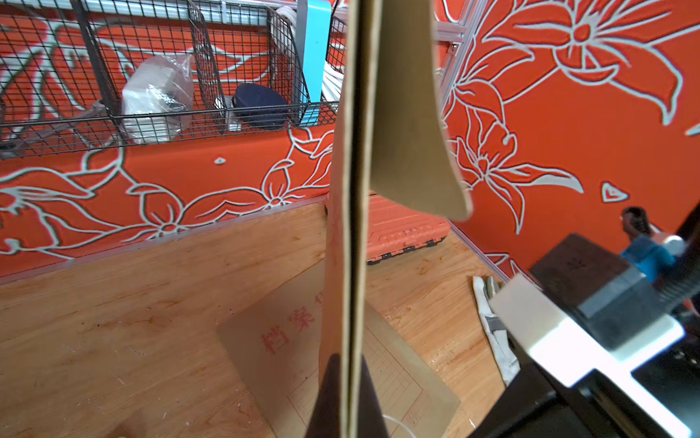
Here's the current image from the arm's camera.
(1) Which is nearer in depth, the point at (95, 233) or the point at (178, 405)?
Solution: point at (178, 405)
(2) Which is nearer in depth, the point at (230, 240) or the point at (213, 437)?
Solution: point at (213, 437)
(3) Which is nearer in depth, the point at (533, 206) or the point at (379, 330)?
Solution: point at (379, 330)
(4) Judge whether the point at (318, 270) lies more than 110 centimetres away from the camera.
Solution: no
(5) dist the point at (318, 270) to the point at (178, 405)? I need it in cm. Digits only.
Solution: 29.3
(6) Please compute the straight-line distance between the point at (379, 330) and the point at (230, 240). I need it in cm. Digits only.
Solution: 35.2
